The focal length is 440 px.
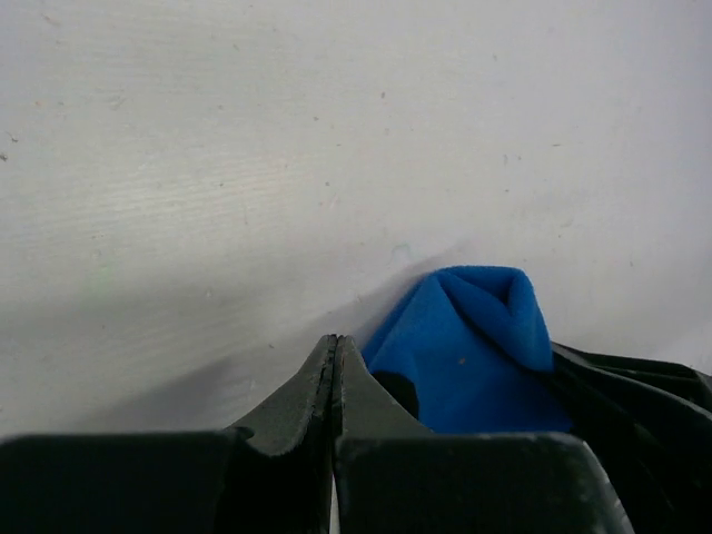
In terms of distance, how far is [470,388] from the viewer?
0.766ft

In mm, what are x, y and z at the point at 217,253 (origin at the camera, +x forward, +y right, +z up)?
(175, -59, 7)

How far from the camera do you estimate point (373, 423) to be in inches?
3.04

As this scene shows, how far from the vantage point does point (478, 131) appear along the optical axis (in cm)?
26.7

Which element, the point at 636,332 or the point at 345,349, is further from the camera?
the point at 636,332

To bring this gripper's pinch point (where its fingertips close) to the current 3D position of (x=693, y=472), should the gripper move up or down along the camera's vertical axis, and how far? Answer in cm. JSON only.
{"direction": "down", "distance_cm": 4.5}

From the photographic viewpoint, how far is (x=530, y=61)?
11.77 inches

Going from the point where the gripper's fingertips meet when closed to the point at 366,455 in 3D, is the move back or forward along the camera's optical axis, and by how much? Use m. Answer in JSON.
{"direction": "back", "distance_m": 0.116}

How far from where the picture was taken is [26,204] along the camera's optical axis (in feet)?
0.46

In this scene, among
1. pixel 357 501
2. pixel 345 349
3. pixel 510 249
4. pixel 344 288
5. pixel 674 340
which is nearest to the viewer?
pixel 357 501

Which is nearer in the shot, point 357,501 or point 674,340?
point 357,501

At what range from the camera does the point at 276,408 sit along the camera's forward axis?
85 millimetres

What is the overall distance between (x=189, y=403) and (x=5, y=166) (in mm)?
102

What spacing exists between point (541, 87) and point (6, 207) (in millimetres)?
314

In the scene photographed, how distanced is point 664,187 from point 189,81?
0.45m

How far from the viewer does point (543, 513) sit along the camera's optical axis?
0.03 m

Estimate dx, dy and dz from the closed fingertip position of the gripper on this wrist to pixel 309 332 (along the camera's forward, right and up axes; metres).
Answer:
(0.050, -0.016, -0.004)

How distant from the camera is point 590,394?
20.0 cm

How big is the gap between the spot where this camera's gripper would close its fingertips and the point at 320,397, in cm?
5.6

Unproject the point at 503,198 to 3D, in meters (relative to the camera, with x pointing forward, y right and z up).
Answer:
(0.280, 0.091, 0.047)

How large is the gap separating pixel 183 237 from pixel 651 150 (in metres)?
0.43

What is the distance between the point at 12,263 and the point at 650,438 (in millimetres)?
237

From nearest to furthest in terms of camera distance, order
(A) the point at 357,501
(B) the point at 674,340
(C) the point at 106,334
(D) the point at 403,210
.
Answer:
(A) the point at 357,501 → (C) the point at 106,334 → (D) the point at 403,210 → (B) the point at 674,340

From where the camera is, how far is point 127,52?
0.517 ft

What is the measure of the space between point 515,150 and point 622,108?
0.540ft

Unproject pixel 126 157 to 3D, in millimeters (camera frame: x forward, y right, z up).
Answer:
(157, -87, 41)

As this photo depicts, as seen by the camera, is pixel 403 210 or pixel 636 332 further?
pixel 636 332
